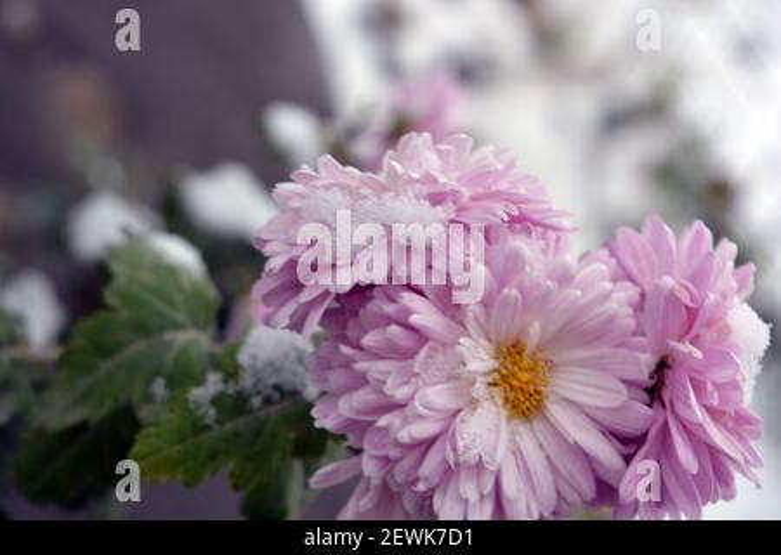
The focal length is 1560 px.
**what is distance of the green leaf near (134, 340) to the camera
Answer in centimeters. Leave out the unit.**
34.1

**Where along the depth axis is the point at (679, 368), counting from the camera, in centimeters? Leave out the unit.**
26.8

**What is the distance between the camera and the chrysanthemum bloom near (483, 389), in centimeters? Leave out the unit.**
27.2

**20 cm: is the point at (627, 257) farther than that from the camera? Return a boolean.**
true

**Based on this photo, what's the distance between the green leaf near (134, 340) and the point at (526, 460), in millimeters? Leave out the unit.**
108

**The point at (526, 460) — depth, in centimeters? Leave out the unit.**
26.9

